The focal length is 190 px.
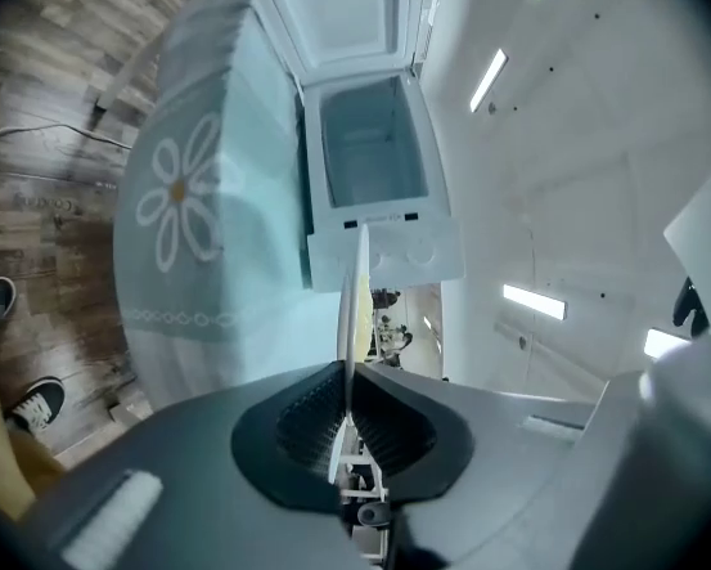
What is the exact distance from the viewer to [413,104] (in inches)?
10.83

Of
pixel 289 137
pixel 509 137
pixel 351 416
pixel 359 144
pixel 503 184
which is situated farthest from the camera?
pixel 503 184

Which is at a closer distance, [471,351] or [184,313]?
[184,313]

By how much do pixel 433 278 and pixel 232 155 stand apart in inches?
11.83

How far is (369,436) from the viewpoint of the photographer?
0.095m

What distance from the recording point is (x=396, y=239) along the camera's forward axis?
28.1 centimetres

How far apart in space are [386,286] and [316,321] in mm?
160

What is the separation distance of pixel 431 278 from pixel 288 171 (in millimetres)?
279

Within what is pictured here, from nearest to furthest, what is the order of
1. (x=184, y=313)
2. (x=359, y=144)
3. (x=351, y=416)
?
(x=351, y=416), (x=184, y=313), (x=359, y=144)

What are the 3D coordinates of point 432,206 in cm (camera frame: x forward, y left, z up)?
(29.7, -13.0, 13.0)

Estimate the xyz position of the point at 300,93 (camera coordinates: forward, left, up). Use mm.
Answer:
(290, 116, 406)

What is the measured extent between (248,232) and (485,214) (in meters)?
4.308

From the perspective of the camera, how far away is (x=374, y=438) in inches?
3.57

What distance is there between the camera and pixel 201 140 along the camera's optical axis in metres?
0.117

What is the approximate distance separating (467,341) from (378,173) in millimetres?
4454

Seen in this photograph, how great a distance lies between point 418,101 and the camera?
272mm

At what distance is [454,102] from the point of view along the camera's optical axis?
287.4 centimetres

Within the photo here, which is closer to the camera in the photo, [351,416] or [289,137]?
[351,416]

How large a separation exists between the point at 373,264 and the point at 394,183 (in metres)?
0.363

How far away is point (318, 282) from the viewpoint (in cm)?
30.5

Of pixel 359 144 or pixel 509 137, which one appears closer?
pixel 359 144

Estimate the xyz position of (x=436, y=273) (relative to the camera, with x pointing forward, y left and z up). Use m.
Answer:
(0.287, -0.125, 0.017)

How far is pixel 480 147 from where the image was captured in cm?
300.2
